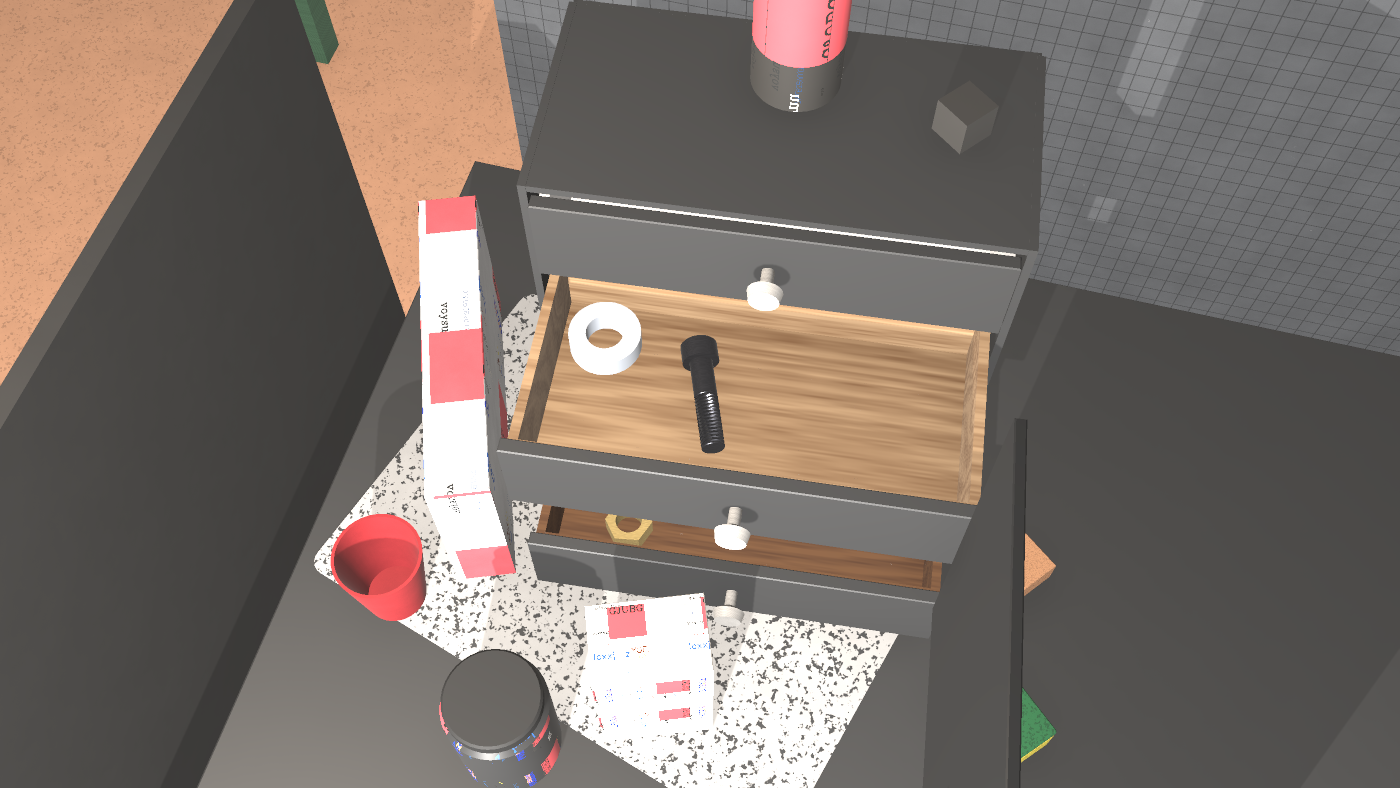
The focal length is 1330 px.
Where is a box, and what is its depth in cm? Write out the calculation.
Pixel: (651, 666)
Edge pixels: (590, 674), (711, 660)
Span in the image = √((711 − 590)² + (674 − 660)²) = 122 px
Real span ≈ 9.5 cm
Depth = focal length × real span / span in the image = 1330 × 9.5 / 122 = 103.6 cm
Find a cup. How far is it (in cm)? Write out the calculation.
Pixel: (381, 565)
Edge pixels: (372, 515), (383, 618)
Span in the image = √((383 − 372)² + (618 − 515)²) = 104 px
Real span ≈ 9.1 cm
Depth = focal length × real span / span in the image = 1330 × 9.1 / 104 = 116.4 cm
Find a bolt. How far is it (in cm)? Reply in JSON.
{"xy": [704, 389], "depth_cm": 108.8}
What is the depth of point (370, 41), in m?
2.710
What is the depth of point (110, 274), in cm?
115.3
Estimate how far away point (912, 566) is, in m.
1.244
